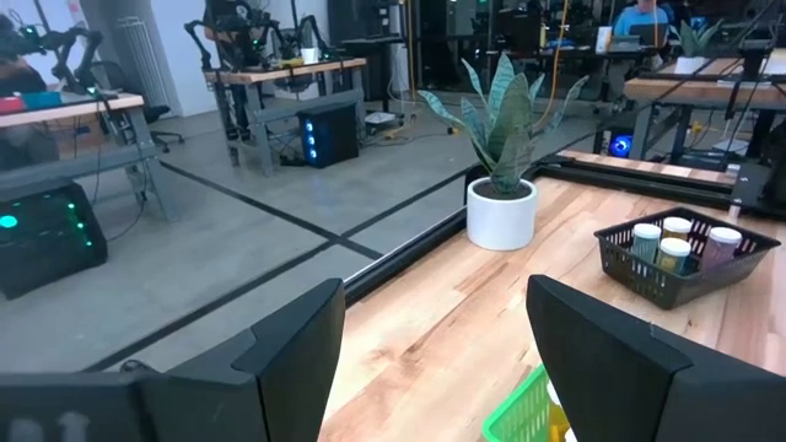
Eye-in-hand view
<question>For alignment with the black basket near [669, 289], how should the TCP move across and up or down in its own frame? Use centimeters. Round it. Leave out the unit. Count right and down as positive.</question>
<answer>27, 14</answer>
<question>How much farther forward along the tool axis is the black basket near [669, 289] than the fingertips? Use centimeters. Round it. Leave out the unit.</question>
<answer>26</answer>
